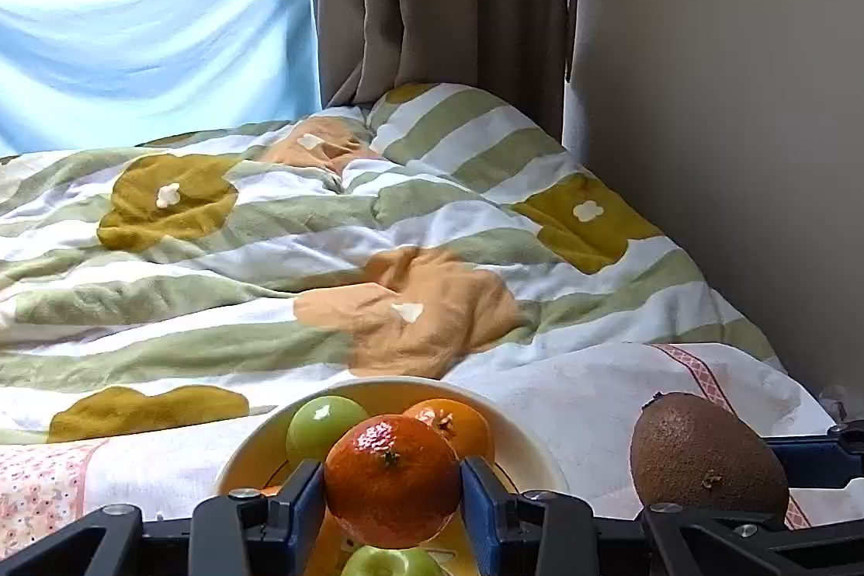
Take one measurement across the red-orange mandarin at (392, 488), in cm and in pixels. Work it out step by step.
Real span: about 3.4 cm
Opposite edges: (387, 415), (397, 548)
Span in pixels = sqrt((397 - 387)^2 + (548 - 415)^2) = 133 px
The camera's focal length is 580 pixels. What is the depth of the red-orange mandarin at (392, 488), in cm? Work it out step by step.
Depth = focal length * real span / span in pixels = 580 * 3.4 / 133 = 14.8 cm
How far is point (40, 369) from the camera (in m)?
0.68
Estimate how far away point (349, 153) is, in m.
1.10
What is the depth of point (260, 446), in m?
0.34
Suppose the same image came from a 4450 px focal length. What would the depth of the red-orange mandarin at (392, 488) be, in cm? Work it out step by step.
Depth = focal length * real span / span in pixels = 4450 * 3.4 / 133 = 113.8 cm
